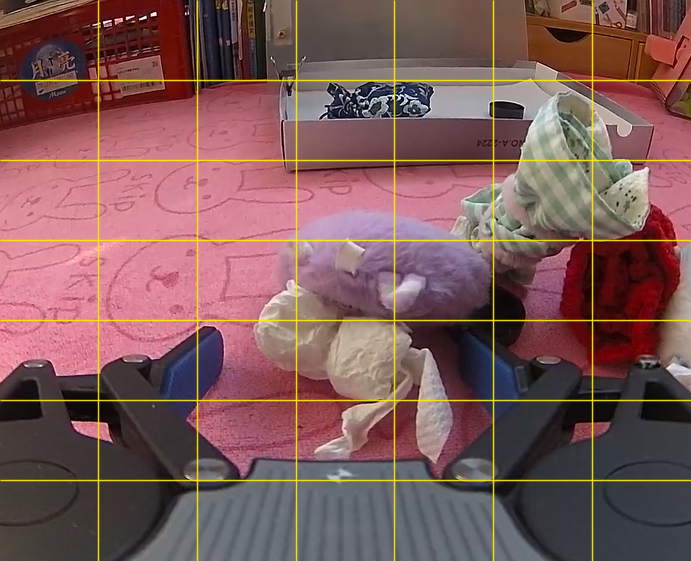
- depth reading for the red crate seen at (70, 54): 433 millimetres
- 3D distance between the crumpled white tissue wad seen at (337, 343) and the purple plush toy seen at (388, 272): 28 millimetres
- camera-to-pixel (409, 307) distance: 136 millimetres
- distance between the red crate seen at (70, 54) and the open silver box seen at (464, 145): 481 millimetres
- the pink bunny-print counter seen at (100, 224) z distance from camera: 248 millimetres
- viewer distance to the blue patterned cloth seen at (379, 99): 323 millimetres
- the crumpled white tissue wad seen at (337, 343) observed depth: 143 millimetres
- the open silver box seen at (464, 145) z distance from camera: 291 millimetres
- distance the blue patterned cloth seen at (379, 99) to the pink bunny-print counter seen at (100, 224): 218 millimetres
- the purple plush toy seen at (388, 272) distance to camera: 137 millimetres
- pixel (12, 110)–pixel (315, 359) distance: 591 millimetres
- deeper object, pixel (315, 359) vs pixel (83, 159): pixel (83, 159)
